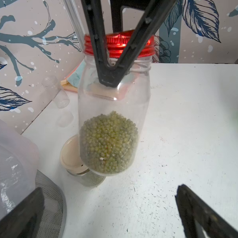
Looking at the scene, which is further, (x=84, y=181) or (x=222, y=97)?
(x=222, y=97)

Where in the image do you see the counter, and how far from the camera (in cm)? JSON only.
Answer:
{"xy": [186, 123], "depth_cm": 40.3}

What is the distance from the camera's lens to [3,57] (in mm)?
465

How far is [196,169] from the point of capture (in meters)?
0.33

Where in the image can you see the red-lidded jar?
(114, 103)

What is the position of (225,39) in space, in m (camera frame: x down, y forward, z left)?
(-0.281, 0.530, -0.395)

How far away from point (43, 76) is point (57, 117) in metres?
0.23

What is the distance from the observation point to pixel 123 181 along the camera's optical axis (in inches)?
13.42

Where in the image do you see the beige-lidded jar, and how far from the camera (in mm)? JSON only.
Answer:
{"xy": [74, 156], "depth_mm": 277}

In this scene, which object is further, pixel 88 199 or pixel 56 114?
pixel 56 114

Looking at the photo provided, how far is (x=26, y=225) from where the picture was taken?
0.08 m

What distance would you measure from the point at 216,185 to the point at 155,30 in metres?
0.34

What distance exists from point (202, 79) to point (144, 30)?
1.673 ft

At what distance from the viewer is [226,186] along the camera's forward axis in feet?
0.98

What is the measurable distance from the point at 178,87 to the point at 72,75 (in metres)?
0.48

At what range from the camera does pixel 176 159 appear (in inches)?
13.69

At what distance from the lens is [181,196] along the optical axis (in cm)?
9.2

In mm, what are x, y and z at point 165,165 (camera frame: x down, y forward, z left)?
(109, 344, -115)

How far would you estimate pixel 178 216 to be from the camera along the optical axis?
11.07 inches

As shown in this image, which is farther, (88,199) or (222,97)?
(222,97)
